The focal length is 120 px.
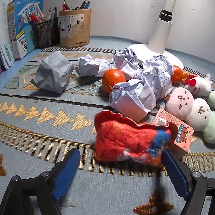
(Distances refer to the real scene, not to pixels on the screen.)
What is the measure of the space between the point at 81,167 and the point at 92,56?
0.248m

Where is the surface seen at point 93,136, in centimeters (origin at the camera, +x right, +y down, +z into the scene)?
(-1.7, 3.4, 13.6)

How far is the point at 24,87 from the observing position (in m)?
0.193

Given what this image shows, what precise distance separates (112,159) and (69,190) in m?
0.056

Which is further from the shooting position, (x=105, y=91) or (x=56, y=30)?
(x=56, y=30)

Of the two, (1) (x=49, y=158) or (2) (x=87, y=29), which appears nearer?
(1) (x=49, y=158)

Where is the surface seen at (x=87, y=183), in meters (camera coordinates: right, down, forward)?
(-0.022, 0.075, 0.100)

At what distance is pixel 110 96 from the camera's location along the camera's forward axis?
0.482 feet

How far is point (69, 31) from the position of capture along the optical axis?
0.271 meters

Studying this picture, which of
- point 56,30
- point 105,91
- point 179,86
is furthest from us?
point 56,30

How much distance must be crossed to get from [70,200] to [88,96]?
144mm

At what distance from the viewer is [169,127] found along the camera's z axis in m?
0.104

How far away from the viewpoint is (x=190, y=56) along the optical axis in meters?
0.331

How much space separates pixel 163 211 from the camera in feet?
0.251

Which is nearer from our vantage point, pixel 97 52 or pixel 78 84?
pixel 78 84

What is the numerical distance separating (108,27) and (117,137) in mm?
374

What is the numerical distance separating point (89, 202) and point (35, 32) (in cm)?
47.6

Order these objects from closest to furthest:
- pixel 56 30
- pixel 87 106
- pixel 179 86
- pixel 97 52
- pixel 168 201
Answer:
pixel 168 201 < pixel 87 106 < pixel 179 86 < pixel 97 52 < pixel 56 30

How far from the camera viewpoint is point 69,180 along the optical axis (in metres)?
0.082

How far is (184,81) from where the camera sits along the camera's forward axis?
8.03 inches

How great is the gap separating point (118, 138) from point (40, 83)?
14.7cm

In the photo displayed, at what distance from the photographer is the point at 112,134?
10.5 cm

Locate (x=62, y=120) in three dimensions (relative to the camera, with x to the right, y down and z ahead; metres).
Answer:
(-0.061, 0.016, 0.149)
